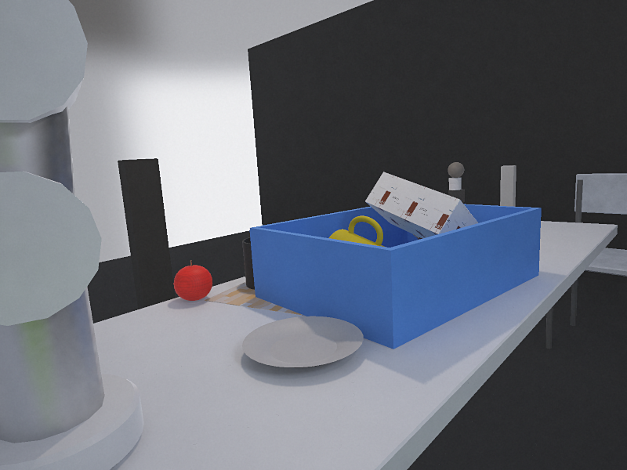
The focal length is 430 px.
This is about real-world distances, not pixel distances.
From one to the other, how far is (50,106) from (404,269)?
381 millimetres

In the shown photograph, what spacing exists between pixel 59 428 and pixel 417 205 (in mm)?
542

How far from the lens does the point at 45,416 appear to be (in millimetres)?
322

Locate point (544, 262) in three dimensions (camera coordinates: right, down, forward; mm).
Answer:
(455, 53, 848)

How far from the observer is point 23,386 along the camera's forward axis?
313 mm

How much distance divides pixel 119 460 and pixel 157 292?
2.048 meters

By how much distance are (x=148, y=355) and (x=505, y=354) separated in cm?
44.1

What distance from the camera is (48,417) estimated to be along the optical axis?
0.323 m

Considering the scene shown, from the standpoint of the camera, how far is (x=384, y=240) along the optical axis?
927 millimetres

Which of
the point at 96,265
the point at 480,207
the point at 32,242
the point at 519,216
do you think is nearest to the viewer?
the point at 32,242

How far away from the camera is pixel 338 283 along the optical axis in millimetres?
566

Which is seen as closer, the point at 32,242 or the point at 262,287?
the point at 32,242

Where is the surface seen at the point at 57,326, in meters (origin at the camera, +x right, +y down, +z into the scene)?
(-0.191, 0.068, 0.321)

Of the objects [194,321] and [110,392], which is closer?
[110,392]

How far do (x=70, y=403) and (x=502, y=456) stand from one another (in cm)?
151.2

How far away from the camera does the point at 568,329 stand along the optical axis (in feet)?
7.834

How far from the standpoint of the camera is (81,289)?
308 mm

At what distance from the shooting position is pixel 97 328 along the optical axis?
637 mm

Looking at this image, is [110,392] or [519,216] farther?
[519,216]

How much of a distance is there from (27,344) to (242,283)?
519 millimetres

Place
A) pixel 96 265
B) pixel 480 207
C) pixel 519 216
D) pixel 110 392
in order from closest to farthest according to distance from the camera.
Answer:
pixel 96 265, pixel 110 392, pixel 519 216, pixel 480 207

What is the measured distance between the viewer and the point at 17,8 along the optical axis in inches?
10.64

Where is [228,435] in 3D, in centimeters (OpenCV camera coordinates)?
(-7.3, 17.2, 36.9)
